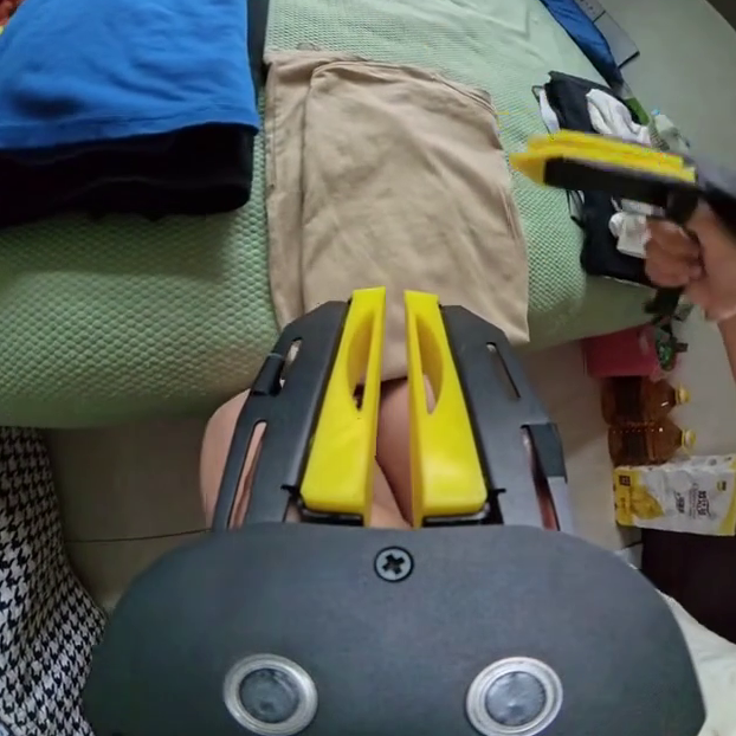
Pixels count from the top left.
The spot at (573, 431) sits 1.15 m from the camera.
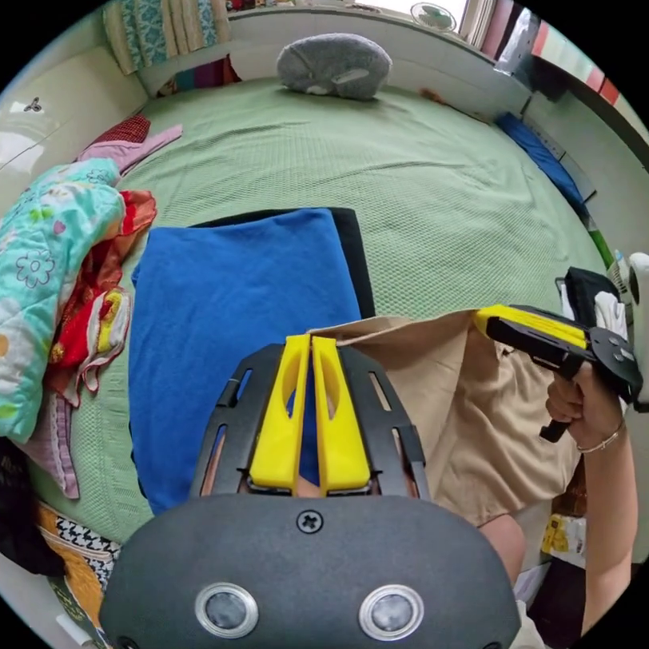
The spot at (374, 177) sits 0.42 m from the camera.
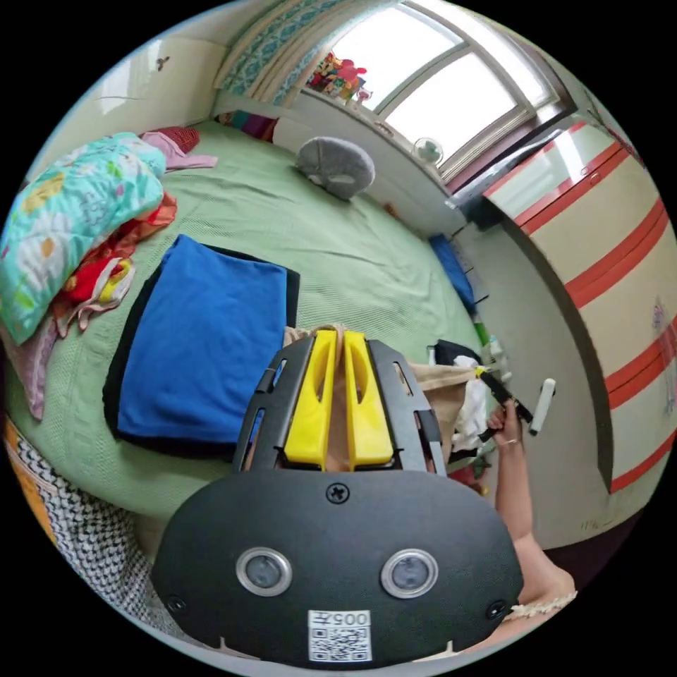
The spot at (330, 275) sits 0.59 m from the camera.
